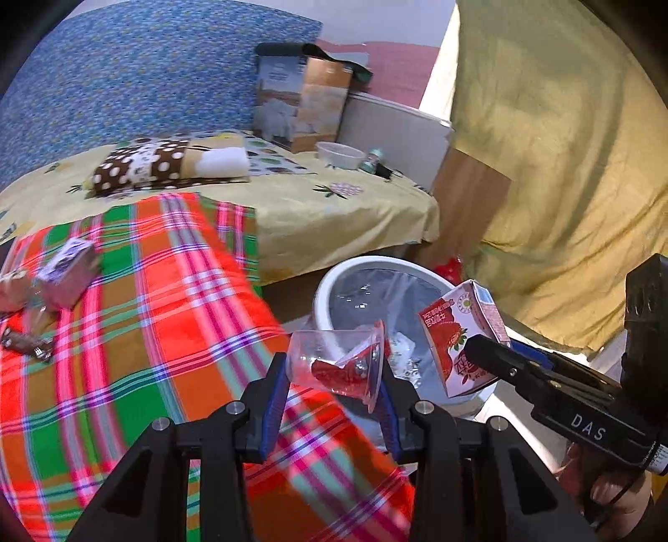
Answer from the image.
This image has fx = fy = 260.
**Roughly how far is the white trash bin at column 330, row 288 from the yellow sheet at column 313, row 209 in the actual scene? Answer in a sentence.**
That's roughly 40.8 cm.

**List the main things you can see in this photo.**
There is a bed with a pillow, a plaid cloth, a lined bin, a white bowl, some cartons, a clear plastic cup and black grippers.

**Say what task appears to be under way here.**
Trash such as a used cup and a carton seems to be getting thrown into a lined bin.

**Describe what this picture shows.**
Two black grippers hold a clear cup and a red and white carton near a lined white bin, with a bright plaid cloth on the left and a bed with yellow bedding behind.

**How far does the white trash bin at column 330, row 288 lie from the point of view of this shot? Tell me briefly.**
Approximately 28.9 cm.

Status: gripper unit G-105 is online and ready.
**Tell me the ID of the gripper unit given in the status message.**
G-105

